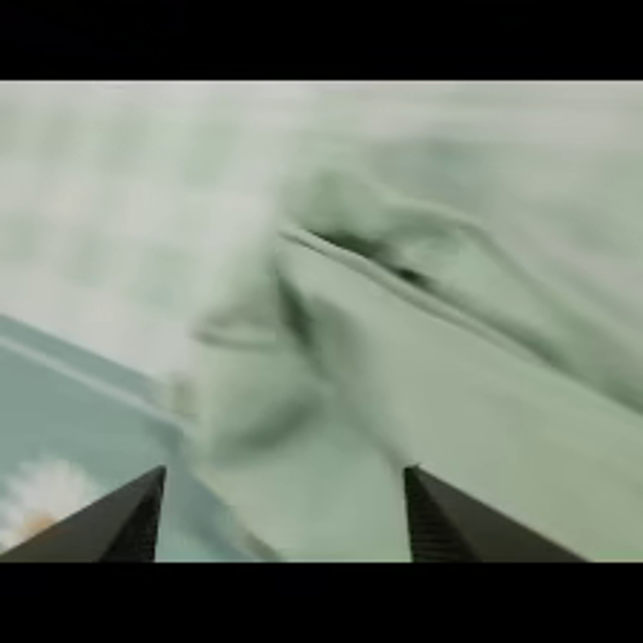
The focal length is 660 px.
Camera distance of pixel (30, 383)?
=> 48.0 cm.
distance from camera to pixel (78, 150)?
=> 46.3 cm.
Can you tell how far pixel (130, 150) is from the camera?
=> 43.2 cm.
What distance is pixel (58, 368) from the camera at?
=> 46.3 cm.
